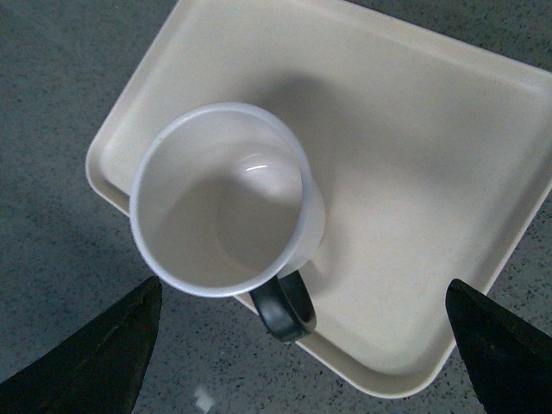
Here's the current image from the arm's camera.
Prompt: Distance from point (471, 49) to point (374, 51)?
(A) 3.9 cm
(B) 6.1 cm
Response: (B) 6.1 cm

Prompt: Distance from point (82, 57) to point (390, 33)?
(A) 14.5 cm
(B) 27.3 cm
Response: (B) 27.3 cm

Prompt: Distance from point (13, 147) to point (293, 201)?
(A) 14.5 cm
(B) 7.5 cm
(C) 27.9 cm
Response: (C) 27.9 cm

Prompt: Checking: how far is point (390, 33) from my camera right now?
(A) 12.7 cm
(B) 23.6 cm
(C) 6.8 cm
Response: (B) 23.6 cm

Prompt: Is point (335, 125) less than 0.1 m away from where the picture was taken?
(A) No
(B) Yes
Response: (A) No

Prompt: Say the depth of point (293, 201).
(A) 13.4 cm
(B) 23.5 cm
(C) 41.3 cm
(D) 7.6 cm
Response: (B) 23.5 cm

